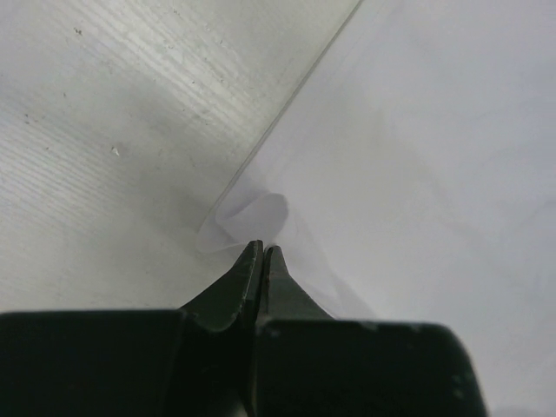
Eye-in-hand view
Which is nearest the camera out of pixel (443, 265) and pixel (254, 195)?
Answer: pixel (254, 195)
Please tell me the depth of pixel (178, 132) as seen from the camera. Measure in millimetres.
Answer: 182 mm
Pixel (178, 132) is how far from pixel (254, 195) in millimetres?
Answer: 56 mm
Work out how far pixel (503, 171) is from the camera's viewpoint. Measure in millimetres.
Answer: 270 mm
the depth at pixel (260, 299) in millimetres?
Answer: 90 mm
